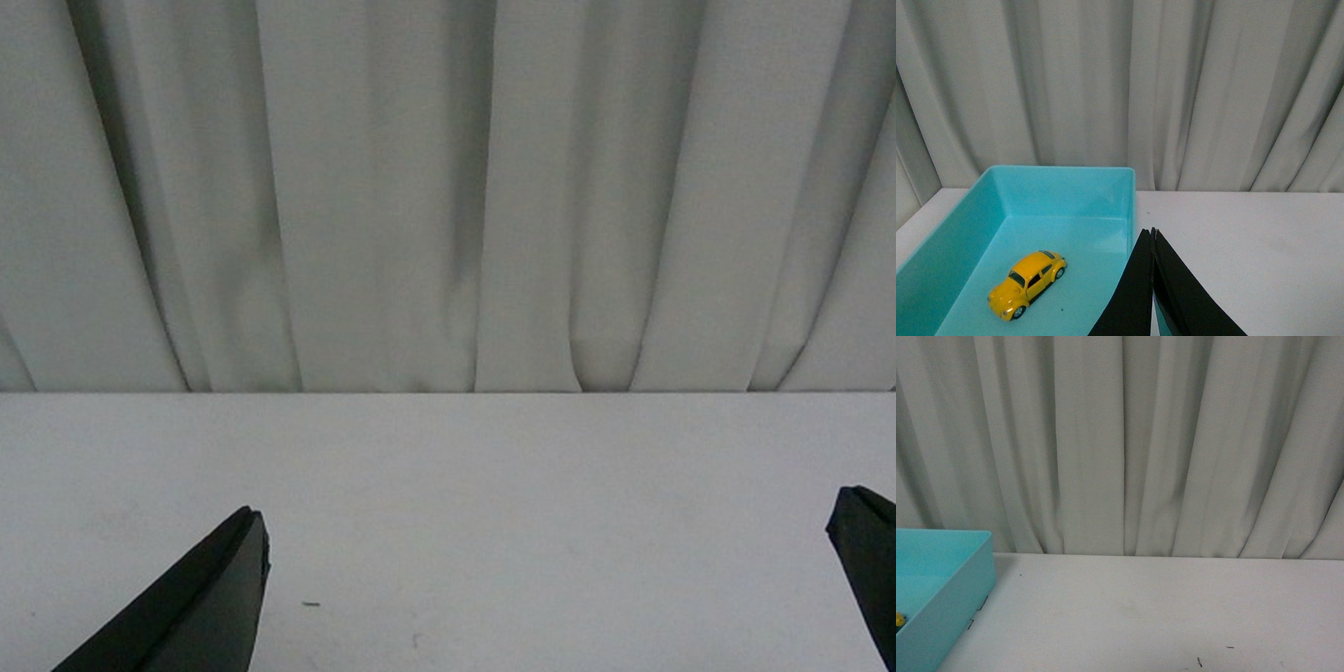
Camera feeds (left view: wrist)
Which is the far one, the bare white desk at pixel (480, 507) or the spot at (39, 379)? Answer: the spot at (39, 379)
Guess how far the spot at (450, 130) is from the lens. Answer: 46.1 cm
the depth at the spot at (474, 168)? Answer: 47.8 cm
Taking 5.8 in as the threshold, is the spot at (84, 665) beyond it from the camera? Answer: no
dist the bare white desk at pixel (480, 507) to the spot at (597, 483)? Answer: 8.6 cm
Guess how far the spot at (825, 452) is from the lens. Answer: 51.4 cm
